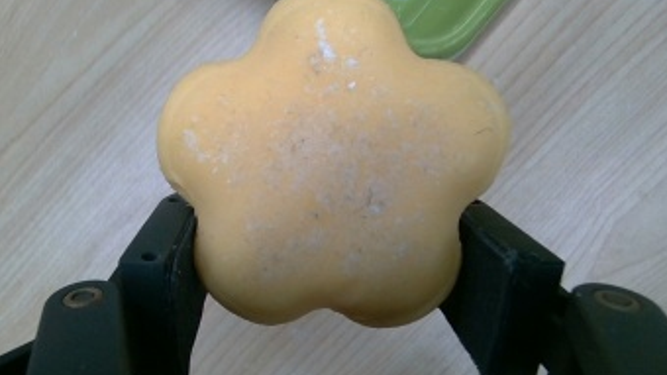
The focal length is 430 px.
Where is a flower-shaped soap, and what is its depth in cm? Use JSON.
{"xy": [334, 138], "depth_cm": 7.5}
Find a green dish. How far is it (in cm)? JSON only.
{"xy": [446, 8], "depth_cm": 14.1}
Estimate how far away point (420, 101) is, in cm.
7.5
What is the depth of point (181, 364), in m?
0.077
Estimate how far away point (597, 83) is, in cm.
16.6
